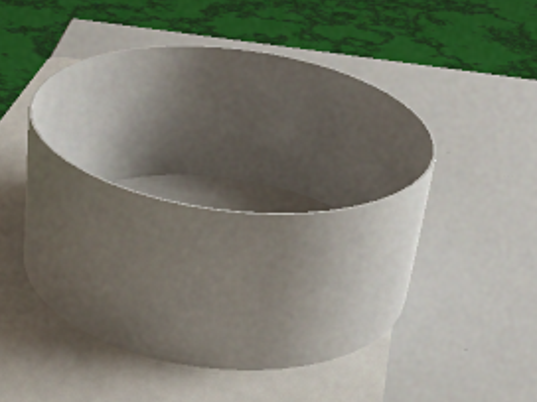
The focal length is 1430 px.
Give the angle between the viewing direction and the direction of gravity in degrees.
64
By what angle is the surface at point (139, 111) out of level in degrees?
90
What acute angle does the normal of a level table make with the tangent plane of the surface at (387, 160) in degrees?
0
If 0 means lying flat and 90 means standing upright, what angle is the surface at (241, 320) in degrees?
90
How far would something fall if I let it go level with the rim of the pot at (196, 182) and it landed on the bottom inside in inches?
3.7
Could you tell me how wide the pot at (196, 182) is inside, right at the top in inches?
9.3
